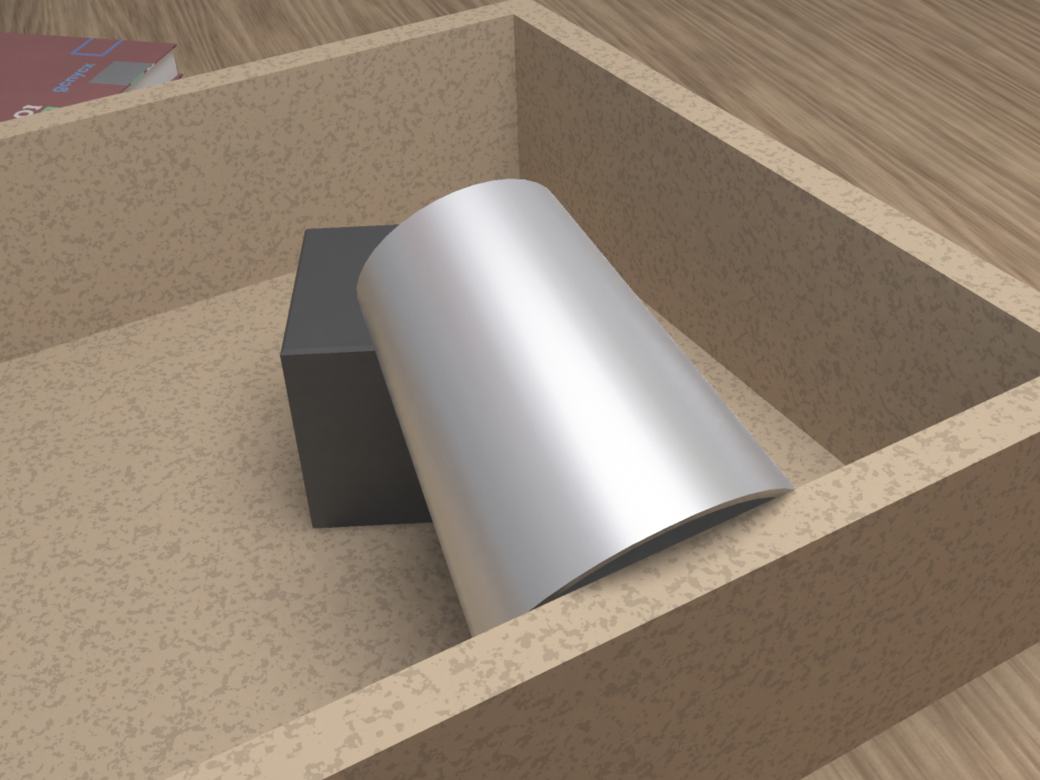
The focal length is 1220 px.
What's the range from the camera to the spot at pixel (838,8) in cm? Return JSON. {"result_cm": 61.3}
Say whether the cup at (544,402) sits closer to the lens than the spot at pixel (805,726) does. Return JSON. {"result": true}
What's the depth to the spot at pixel (570,667) in cm? Return JSON. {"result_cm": 19.5}
How far off is the spot at pixel (456,735) from whoever took this picture in cm? Return JSON. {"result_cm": 18.9}
Depth to the spot at pixel (1012,262), please. Measure in cm. Return JSON. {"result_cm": 42.1}
Need the closer of the spot at pixel (71,325) and the spot at pixel (536,460) to the camera. Return JSON. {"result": "spot at pixel (536,460)"}
Checking: how far is the spot at pixel (838,8) from the cup at (544,402) in cm? Return JSON. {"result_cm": 46.7}
